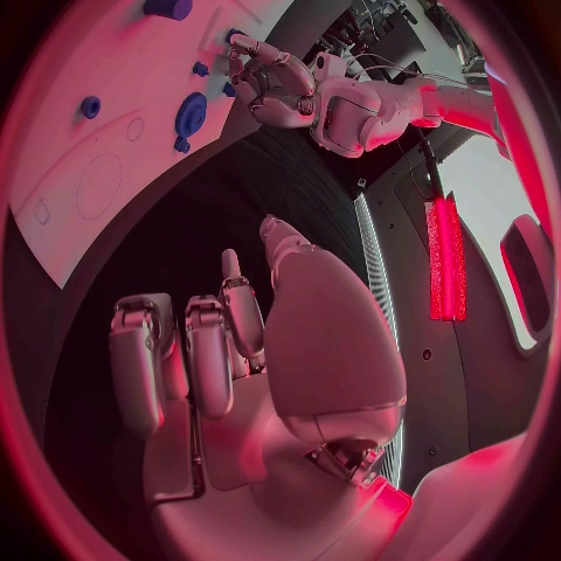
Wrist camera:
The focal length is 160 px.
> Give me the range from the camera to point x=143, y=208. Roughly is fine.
Depth: 9 inches.
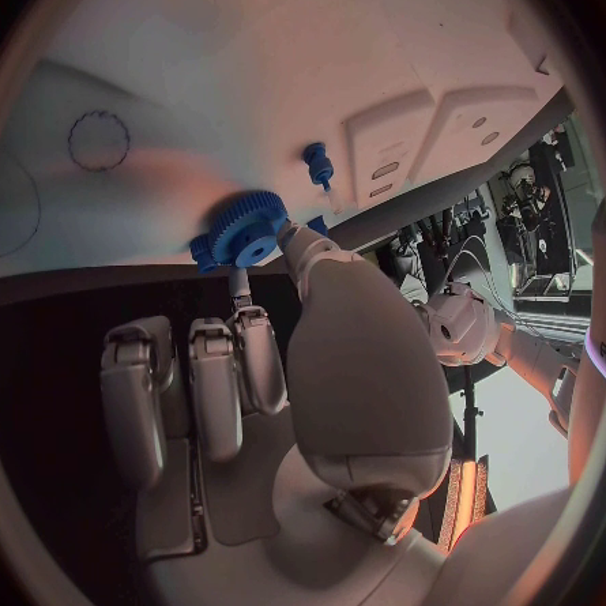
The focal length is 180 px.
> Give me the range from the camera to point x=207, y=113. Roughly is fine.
Depth: 2 inches.
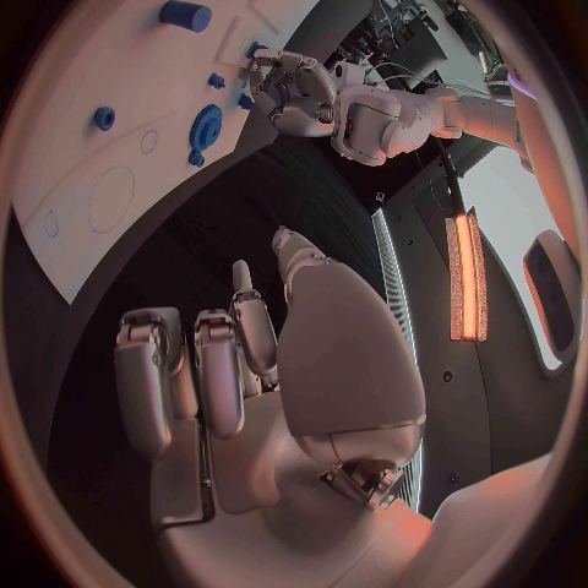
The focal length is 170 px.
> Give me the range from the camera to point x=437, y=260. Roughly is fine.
Depth: 51 inches.
